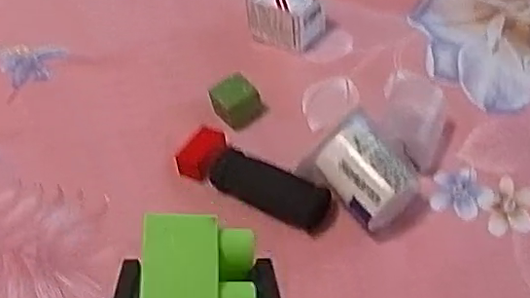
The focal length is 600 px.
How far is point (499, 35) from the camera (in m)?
0.50
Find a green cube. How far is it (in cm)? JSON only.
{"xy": [234, 99], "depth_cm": 46.7}
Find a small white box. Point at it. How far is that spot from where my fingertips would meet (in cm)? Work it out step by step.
Where the fingertips would meet: at (201, 289), depth ~ 13.1 cm
Small white box: at (282, 13), depth ~ 49.8 cm
Ahead = object depth - fingertip depth = 49.8 - 13.1 = 36.7 cm
Right of the fingertips ~ 6.9 cm
Down from the fingertips ~ -13.8 cm
Total distance = sqrt(ahead**2 + right**2 + down**2) = sqrt(36.7**2 + 6.9**2 + (-13.8)**2) = 39.8 cm
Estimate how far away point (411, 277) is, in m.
0.36
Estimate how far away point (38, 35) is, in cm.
58.5
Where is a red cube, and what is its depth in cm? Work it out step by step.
Location: (197, 152)
Edges: (184, 178), (215, 127)
Size in the image = sqrt((215 - 184)**2 + (178 - 127)**2) = 60 px
Physical size ~ 4.5 cm
Distance = focal length * physical size / size in the image = 600 * 4.5 / 60 = 45.0 cm
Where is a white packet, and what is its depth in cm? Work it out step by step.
Location: (366, 168)
Edges: (338, 200), (393, 148)
Size in the image = sqrt((393 - 338)**2 + (200 - 148)**2) = 76 px
Physical size ~ 4.9 cm
Distance = focal length * physical size / size in the image = 600 * 4.9 / 76 = 38.7 cm
